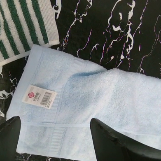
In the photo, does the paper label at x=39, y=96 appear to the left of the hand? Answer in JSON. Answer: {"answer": true}
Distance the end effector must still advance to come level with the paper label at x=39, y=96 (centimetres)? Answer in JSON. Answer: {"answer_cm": 7.8}
